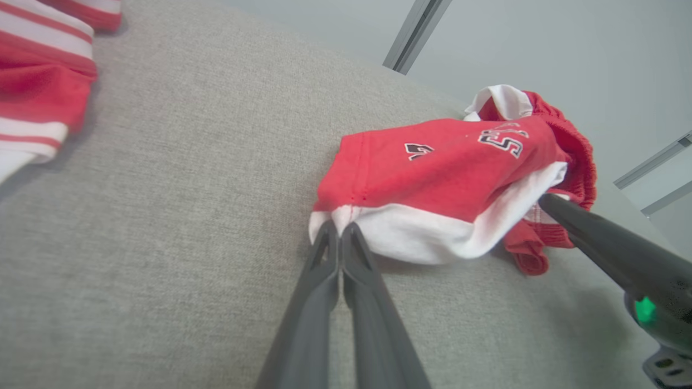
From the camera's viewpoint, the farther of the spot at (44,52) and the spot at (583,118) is the spot at (583,118).
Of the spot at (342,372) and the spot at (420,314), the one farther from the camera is the spot at (420,314).
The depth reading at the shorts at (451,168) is 114 millimetres.
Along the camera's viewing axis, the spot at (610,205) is 398 millimetres out.
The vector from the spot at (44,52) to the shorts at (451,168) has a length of 176 millimetres.
